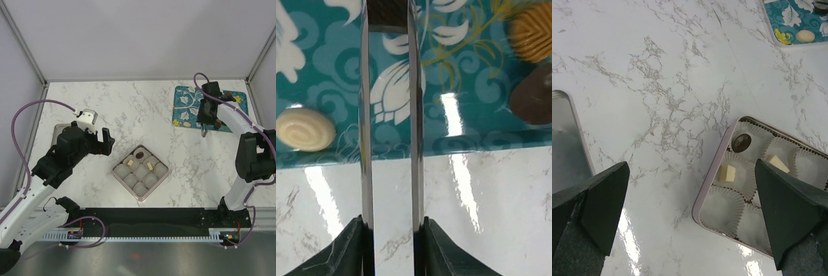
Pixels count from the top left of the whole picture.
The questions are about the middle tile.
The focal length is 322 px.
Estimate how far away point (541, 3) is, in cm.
16.9
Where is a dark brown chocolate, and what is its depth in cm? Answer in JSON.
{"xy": [387, 7], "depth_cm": 15.3}
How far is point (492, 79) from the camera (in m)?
0.20
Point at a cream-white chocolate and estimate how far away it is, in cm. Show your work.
Position in the image: (304, 129)
Edge pixels: (278, 116), (331, 143)
Apparent span = sqrt((331 - 278)^2 + (143 - 116)^2) = 59 px
Actual span: about 3.7 cm
Distance = focal length * actual span / apparent span = 322 * 3.7 / 59 = 20.2 cm
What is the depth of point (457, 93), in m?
0.20
